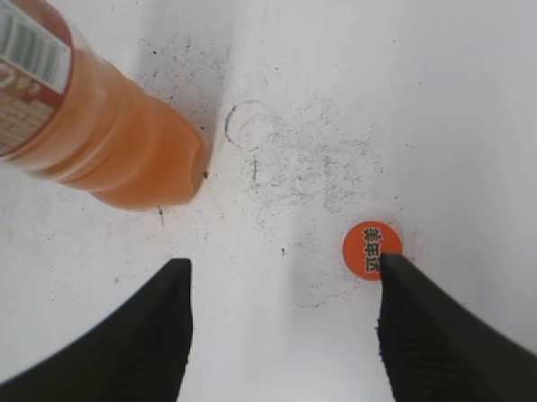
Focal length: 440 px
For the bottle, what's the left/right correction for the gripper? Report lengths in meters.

left by 0.069

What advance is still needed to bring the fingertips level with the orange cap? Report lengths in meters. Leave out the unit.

0.085

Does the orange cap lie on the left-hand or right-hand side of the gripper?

right

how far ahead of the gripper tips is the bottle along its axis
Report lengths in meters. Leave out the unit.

0.052

